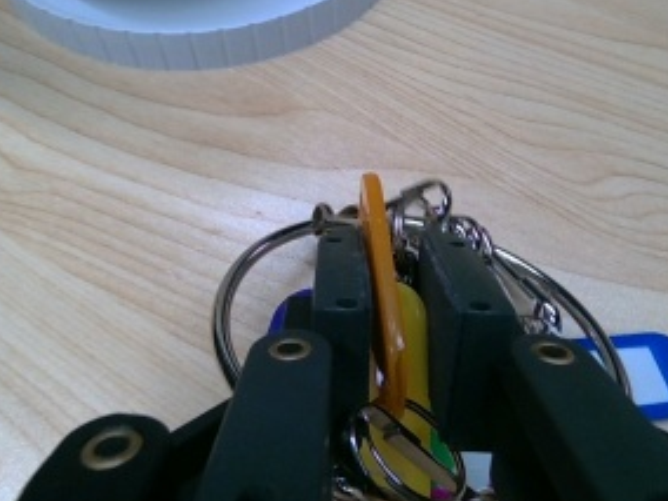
- Find the depth of the blue tag at x=652, y=370. (in centimetres) Return JSON.
- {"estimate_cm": 12.6}
- Point x=22, y=314 vs point x=363, y=250: how much deeper into the scene is the first? (in centimetres) Return JSON.
- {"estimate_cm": 3.8}
- What is the distance between the camera and point x=175, y=231? (in centimetres) Return JSON.
- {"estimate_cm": 14.9}
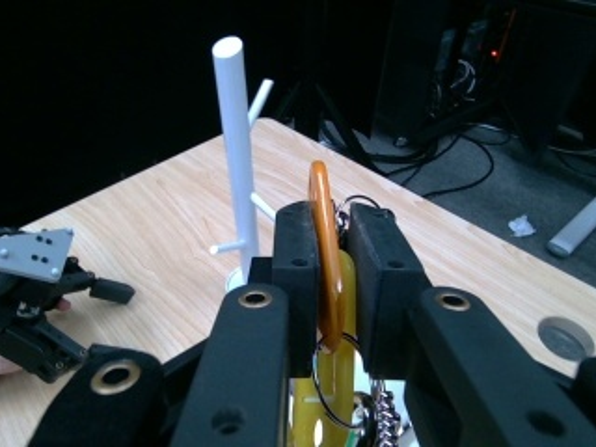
- Find the depth of the pole at x=237, y=148. (in centimetres) Return JSON.
- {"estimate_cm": 30.3}
- The small dark round disc at x=565, y=338 vs point x=289, y=270: how much deeper into the scene is the first? (in centimetres) Return JSON.
- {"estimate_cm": 32.3}
- What is the distance between the camera and point x=116, y=174? (in centimetres) Return JSON.
- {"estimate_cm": 90.6}
